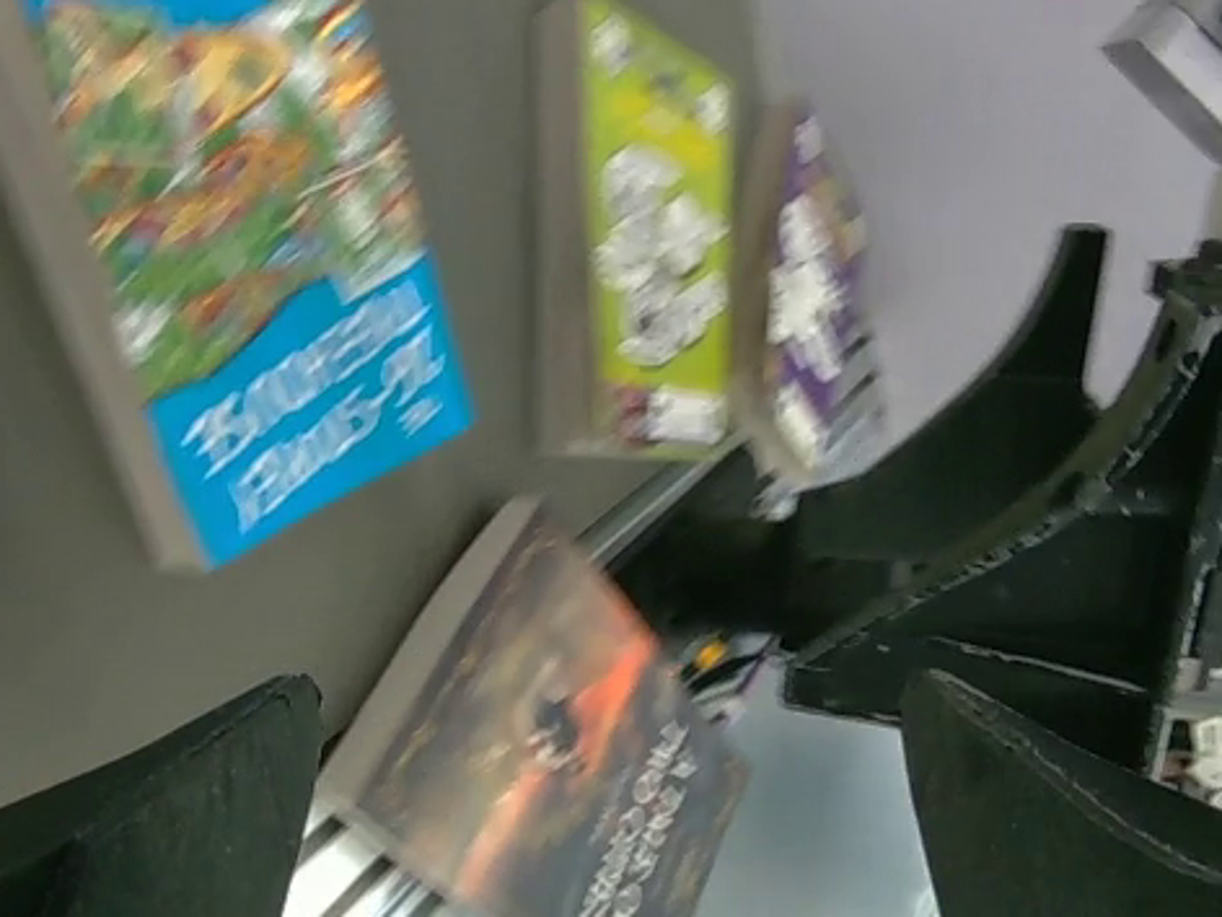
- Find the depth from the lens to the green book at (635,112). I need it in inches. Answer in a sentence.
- In this image, the depth of the green book at (635,112) is roughly 18.2 inches.
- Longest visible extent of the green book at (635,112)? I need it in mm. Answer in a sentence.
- The object referred to as the green book at (635,112) is roughly 200 millimetres long.
